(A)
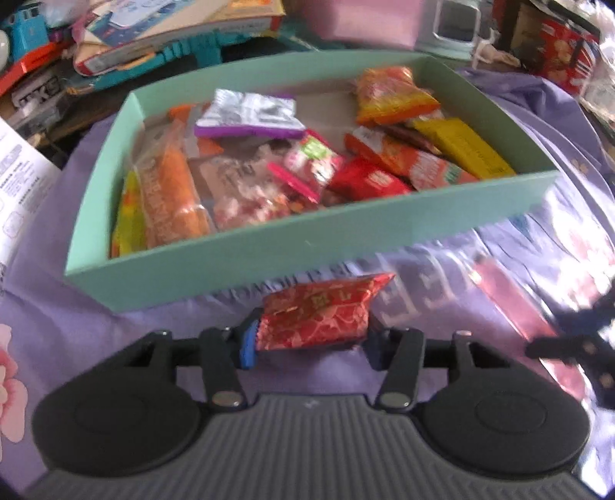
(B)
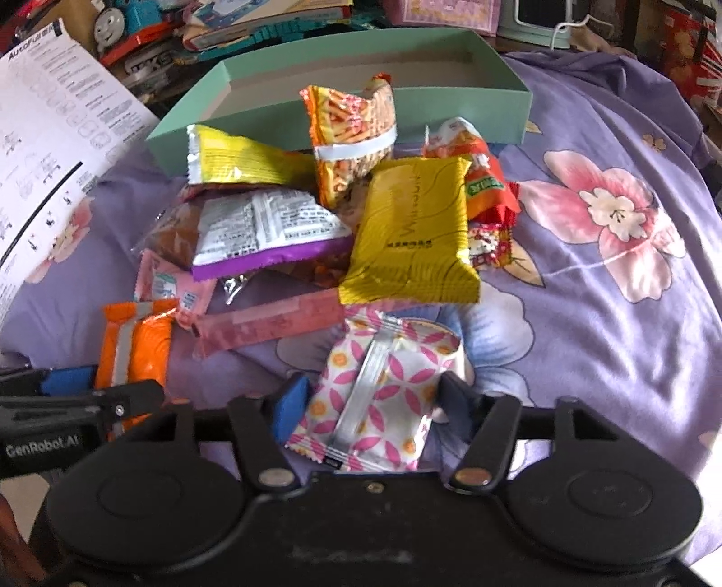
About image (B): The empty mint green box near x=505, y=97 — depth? About 23.9 centimeters.
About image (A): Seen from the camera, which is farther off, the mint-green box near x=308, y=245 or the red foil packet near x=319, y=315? The mint-green box.
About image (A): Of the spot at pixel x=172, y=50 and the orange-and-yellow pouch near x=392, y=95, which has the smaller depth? The orange-and-yellow pouch near x=392, y=95.
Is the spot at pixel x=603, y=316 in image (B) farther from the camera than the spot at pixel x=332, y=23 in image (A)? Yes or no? No.
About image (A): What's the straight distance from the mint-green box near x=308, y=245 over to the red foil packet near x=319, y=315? About 4.5 centimeters.
